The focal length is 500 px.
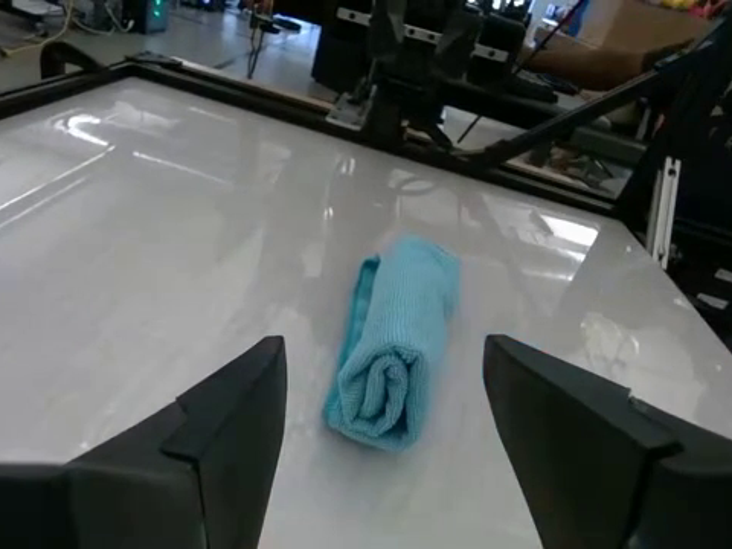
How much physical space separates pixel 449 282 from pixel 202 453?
29.0cm

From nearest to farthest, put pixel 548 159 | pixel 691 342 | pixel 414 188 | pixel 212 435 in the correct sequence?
pixel 212 435 → pixel 691 342 → pixel 414 188 → pixel 548 159

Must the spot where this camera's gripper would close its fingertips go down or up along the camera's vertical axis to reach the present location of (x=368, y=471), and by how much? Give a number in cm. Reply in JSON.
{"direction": "down", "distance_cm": 7.9}

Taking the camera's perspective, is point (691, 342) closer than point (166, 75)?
Yes

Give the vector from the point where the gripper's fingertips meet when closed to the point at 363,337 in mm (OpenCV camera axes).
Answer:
(-5, 13, 153)

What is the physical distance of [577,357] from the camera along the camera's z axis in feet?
1.284

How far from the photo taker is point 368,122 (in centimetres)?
68.7

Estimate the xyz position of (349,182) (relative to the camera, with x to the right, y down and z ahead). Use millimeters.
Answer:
(-19, -105, 566)

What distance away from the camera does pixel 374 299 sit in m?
0.297

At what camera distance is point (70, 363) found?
24.6cm

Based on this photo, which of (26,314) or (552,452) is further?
(26,314)

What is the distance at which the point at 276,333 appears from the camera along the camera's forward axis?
0.315 meters

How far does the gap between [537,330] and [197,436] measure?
1.265 feet

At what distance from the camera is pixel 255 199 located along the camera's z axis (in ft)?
1.532

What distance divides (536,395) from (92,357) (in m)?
0.244

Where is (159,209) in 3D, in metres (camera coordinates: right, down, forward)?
(-0.172, -0.054, 0.401)

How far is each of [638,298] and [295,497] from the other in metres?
0.438

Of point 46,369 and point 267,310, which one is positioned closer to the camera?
point 46,369

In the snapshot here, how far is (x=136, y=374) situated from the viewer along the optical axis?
0.253 m

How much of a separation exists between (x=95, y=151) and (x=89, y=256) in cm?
18.3

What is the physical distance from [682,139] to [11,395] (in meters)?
0.738

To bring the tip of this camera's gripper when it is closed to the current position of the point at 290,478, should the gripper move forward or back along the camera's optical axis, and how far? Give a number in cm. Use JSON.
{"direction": "forward", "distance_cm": 12.1}

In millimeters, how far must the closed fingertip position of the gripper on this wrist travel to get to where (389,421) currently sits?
146

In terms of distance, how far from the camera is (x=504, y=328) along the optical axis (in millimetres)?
397

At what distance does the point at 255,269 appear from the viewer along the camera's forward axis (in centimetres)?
36.9

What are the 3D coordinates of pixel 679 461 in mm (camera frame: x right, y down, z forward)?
(36, 22, 58)

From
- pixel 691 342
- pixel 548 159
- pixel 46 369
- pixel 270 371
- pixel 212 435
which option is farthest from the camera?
pixel 548 159
